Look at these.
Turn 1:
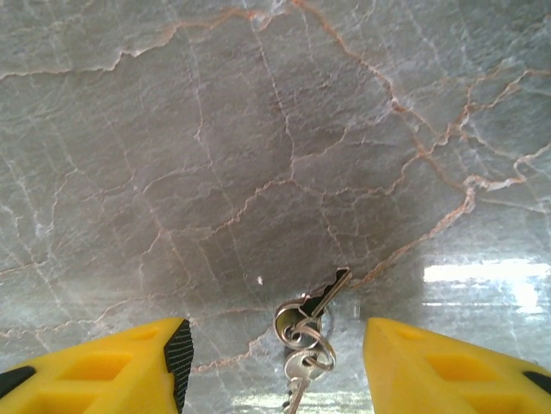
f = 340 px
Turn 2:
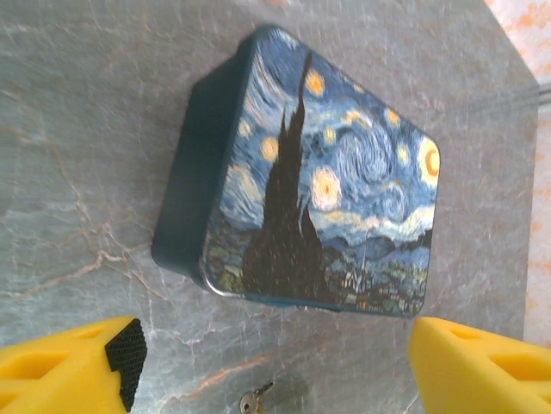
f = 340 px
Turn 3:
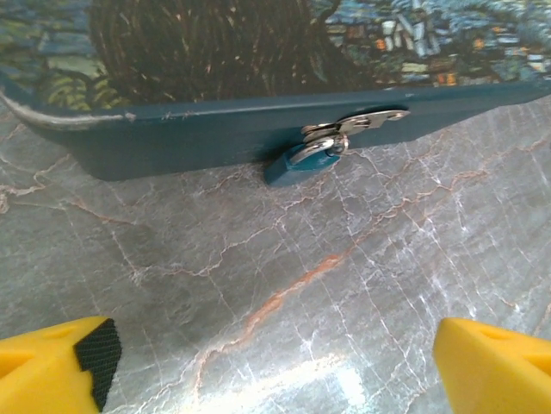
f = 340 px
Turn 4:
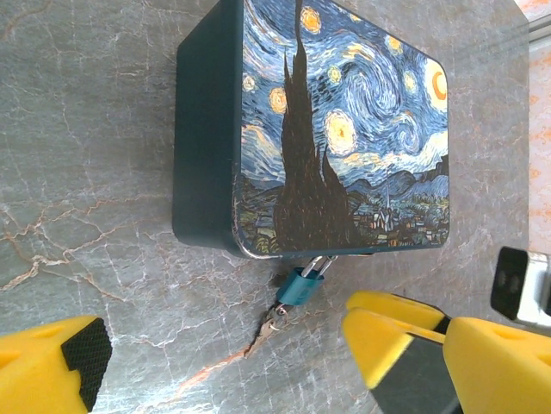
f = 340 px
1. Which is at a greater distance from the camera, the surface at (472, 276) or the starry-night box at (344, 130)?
the surface at (472, 276)
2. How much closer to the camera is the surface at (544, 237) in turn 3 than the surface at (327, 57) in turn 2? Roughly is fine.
79mm
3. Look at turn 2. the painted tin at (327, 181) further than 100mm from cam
yes
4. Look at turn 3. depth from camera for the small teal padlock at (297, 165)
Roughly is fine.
approx. 128mm
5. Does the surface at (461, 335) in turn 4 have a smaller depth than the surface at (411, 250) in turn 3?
yes
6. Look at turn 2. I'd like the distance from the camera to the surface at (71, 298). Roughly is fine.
approx. 172mm
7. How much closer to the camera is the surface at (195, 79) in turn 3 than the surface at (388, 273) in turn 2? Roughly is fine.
141mm
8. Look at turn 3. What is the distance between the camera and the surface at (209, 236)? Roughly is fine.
approx. 141mm
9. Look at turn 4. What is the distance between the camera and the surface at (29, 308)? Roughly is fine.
approx. 152mm
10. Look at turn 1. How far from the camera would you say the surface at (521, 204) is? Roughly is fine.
approx. 86mm
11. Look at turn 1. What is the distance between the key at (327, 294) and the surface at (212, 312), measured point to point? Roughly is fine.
approx. 36mm
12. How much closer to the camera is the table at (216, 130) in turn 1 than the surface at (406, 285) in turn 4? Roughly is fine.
242mm
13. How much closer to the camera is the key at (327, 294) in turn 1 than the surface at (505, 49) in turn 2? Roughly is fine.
441mm
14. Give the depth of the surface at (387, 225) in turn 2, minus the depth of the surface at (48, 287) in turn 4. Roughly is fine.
53mm
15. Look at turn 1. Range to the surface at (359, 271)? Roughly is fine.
approx. 96mm
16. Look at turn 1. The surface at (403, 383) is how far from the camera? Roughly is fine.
approx. 67mm
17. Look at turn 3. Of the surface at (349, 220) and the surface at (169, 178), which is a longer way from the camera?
the surface at (349, 220)
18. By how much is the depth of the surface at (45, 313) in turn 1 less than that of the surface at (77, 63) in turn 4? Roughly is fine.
55mm
